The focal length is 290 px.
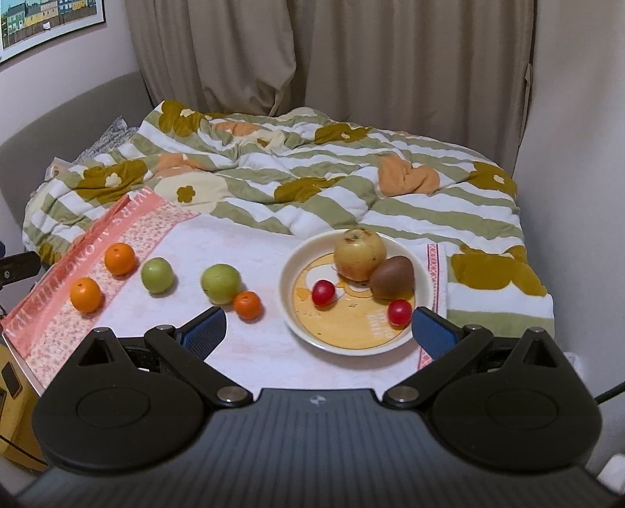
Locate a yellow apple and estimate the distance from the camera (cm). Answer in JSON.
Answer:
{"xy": [359, 254], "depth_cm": 36.7}

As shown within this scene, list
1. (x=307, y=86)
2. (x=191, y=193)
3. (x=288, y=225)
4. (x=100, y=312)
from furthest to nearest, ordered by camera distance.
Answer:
1. (x=307, y=86)
2. (x=191, y=193)
3. (x=288, y=225)
4. (x=100, y=312)

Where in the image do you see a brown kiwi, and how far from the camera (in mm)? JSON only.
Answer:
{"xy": [391, 278], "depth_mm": 351}

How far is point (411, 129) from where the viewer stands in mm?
1335

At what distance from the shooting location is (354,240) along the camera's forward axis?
37.4 cm

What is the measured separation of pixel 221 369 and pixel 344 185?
644 millimetres

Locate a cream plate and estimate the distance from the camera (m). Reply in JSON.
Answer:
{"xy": [297, 254], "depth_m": 0.407}

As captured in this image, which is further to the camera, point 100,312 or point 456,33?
point 456,33

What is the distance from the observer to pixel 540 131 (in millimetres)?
838

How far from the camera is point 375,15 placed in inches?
39.51

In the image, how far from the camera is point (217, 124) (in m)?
1.141

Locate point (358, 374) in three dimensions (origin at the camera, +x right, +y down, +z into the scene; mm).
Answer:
(47, 151, 304)

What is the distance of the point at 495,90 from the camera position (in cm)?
103.6

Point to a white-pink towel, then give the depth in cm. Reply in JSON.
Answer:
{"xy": [254, 352], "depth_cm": 32.9}

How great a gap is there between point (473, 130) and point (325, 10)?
0.926 meters

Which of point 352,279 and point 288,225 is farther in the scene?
point 288,225

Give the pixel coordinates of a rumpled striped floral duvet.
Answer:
[332, 176]

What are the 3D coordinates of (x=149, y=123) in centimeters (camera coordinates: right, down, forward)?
(-77.8, -54.8, 112.1)

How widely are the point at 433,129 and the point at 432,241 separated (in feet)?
2.998

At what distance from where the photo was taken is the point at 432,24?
0.945m

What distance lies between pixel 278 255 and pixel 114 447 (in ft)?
1.367

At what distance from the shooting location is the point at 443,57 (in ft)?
3.397
